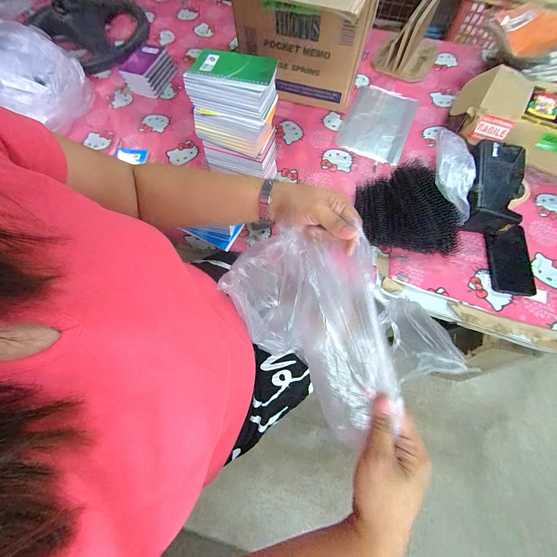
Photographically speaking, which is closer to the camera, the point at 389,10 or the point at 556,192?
the point at 556,192

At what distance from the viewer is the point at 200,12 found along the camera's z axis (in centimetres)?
82.6

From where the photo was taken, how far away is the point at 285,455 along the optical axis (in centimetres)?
99.9

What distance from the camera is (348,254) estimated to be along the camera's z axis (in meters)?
0.28

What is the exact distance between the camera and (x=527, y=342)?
0.45 m

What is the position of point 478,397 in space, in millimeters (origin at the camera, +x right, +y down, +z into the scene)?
(865, 514, 1022)

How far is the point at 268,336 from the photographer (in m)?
0.34

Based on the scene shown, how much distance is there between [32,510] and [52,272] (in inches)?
4.71

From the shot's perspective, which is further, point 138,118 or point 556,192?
point 138,118

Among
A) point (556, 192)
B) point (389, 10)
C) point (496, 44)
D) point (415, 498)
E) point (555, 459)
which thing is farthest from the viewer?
point (389, 10)

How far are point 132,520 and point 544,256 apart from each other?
76.8 cm

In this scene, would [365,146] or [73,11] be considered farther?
[73,11]

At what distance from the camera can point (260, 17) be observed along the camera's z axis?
534 millimetres

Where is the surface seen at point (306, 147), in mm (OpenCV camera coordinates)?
(74, -347, 622)

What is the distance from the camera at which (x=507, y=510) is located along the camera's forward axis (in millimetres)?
884

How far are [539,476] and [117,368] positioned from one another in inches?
60.36

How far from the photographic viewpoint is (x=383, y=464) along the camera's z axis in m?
0.22

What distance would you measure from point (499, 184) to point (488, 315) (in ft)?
0.89

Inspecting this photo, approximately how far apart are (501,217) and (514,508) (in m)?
1.16

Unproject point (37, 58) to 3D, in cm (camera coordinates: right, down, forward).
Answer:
(-59.5, -54.2, 58.2)

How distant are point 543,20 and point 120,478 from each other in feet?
4.02

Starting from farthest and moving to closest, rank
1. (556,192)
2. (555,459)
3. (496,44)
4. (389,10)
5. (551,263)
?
(389,10), (555,459), (496,44), (556,192), (551,263)

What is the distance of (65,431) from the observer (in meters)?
0.12
